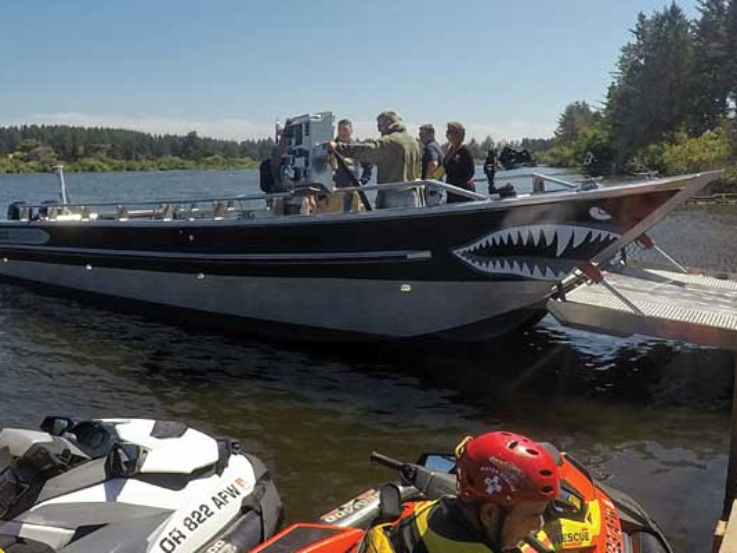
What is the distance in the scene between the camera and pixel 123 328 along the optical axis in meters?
14.0

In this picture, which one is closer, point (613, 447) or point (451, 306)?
point (613, 447)

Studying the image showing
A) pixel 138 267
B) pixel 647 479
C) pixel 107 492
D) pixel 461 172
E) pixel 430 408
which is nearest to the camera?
pixel 107 492

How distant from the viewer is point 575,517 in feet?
13.8

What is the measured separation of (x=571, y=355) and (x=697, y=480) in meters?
4.24

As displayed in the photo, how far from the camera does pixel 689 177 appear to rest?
9.97 m

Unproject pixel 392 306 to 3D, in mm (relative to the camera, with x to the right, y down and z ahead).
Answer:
(333, 424, 11557)

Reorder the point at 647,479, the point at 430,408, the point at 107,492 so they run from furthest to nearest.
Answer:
the point at 430,408 > the point at 647,479 > the point at 107,492

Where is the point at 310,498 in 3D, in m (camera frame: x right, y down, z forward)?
(-0.52, 1.99, 7.26)

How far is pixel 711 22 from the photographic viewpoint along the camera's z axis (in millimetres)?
74328

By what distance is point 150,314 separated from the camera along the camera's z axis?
1471 centimetres

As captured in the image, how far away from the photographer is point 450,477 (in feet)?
17.3

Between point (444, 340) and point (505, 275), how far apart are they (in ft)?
4.97

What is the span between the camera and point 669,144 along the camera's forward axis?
6831 centimetres

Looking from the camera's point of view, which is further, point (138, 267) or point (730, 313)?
point (138, 267)

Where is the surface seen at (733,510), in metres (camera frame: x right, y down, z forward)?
(2.30, 1.48, 5.19)

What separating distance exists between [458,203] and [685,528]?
5186 millimetres

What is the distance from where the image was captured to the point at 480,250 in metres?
10.7

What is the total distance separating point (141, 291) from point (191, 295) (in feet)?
4.45

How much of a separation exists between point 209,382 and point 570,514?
7.32 meters

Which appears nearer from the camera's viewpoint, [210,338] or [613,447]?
[613,447]

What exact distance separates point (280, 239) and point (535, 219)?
3942 millimetres

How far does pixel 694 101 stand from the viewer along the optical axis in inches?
2827
